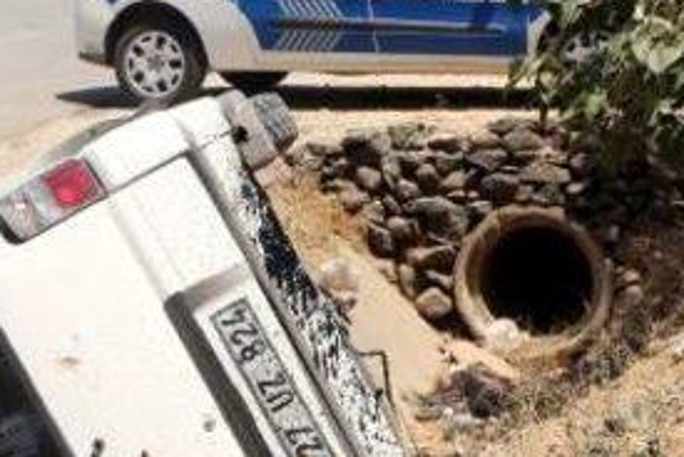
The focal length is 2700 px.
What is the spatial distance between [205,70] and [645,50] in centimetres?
801

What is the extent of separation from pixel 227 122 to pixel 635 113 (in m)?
3.16

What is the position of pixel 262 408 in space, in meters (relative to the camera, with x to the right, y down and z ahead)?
(-0.22, 0.50, 7.54)

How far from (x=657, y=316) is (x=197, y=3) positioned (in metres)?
4.83

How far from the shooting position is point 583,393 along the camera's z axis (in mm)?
13420

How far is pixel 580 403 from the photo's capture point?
13065mm

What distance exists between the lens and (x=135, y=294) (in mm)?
7448

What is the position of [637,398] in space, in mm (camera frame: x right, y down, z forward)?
(1327, 765, 12168)

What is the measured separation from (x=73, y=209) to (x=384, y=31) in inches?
417

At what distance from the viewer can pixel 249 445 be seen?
7.46m

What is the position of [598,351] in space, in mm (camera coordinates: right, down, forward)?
(1365, 657, 14457)

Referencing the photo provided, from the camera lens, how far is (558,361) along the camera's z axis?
15.4 meters

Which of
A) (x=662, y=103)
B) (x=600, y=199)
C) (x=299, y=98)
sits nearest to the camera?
(x=662, y=103)

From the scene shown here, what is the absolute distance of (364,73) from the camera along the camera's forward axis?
721 inches

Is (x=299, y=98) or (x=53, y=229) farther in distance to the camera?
(x=299, y=98)

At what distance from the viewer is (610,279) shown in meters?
15.8

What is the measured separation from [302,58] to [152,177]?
10582mm

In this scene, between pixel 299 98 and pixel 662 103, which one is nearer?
pixel 662 103

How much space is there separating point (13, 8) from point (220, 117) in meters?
16.7

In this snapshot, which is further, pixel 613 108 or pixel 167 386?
pixel 613 108

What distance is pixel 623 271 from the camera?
15866 mm

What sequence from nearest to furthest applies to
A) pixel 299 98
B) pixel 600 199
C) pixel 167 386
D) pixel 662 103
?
pixel 167 386 < pixel 662 103 < pixel 600 199 < pixel 299 98

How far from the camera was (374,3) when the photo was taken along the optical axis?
17.9 metres
